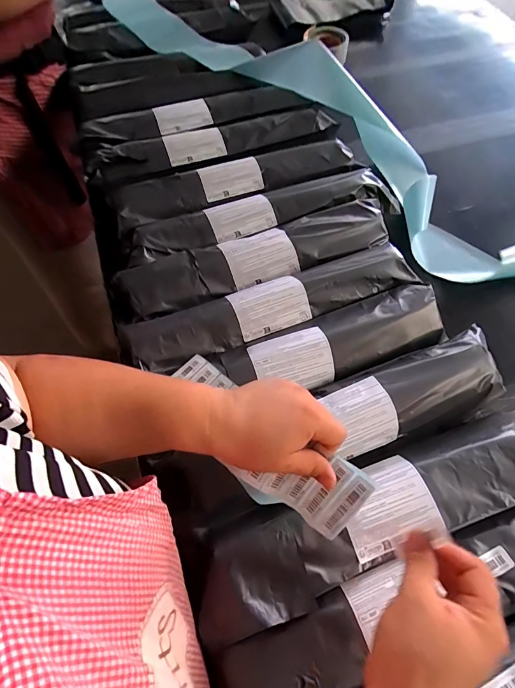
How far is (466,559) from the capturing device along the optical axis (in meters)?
0.282

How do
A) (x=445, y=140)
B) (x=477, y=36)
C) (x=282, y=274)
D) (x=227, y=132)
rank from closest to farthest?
(x=282, y=274), (x=227, y=132), (x=445, y=140), (x=477, y=36)

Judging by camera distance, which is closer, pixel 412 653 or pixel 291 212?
pixel 412 653

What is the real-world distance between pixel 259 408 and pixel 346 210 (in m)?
0.403

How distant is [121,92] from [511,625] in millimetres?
991

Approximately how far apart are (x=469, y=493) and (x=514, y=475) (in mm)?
57

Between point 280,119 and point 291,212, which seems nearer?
point 291,212

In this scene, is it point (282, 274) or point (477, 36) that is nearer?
point (282, 274)

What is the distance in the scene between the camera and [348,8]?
39.83 inches

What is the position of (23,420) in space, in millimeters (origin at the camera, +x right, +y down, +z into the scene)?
(-169, 56, 271)

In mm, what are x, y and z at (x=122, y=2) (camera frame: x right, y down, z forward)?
(-289, -731, 802)

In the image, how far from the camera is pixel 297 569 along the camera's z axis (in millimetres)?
367

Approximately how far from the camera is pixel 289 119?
2.207ft

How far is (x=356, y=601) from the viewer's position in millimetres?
360

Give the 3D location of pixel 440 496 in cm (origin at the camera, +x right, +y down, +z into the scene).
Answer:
(19.6, 16.3, 40.0)

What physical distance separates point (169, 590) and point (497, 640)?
0.732ft

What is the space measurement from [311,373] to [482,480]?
0.218 m

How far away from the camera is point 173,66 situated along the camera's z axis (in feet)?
2.531

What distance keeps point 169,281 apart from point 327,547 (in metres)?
0.369

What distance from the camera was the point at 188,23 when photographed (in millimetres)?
913

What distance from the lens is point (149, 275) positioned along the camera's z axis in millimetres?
508

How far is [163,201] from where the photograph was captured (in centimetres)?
58.4

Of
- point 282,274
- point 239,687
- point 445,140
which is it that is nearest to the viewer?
point 239,687
